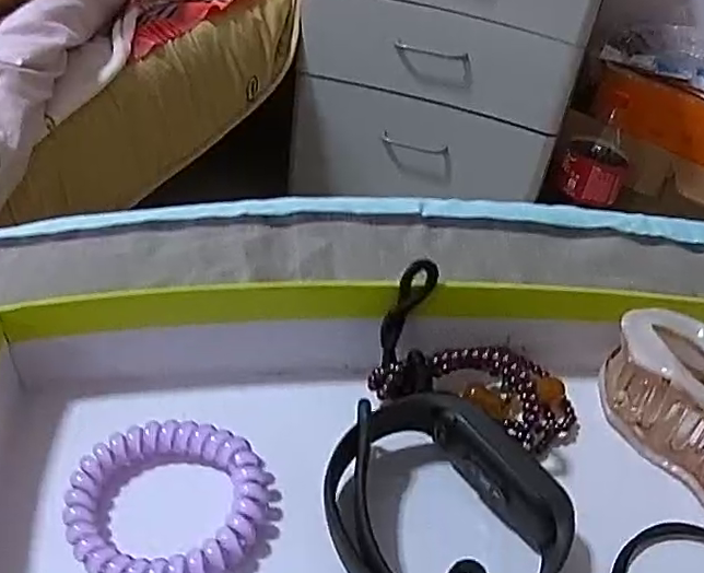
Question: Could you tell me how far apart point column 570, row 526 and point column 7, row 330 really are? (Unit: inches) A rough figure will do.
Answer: 6

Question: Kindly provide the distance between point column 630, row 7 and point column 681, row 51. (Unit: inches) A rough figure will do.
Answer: 6

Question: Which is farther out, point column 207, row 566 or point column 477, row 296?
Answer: point column 477, row 296

